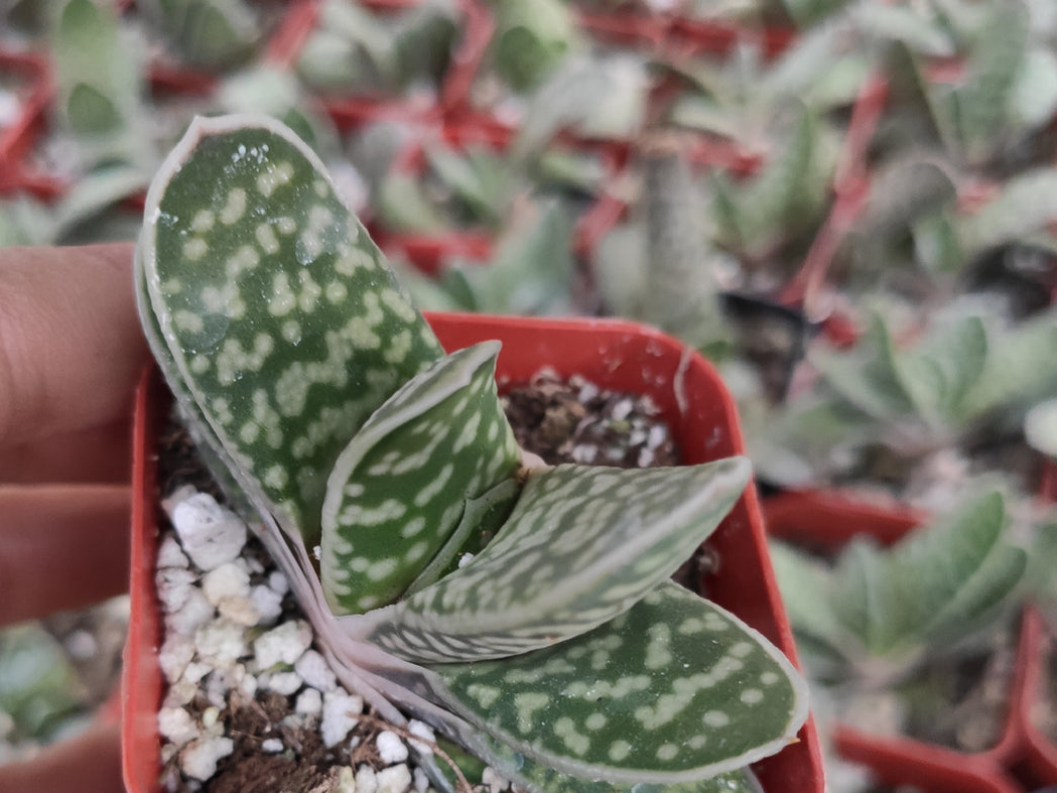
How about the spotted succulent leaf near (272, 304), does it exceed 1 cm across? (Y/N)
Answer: Y.
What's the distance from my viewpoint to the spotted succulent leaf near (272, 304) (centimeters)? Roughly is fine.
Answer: 13 cm.
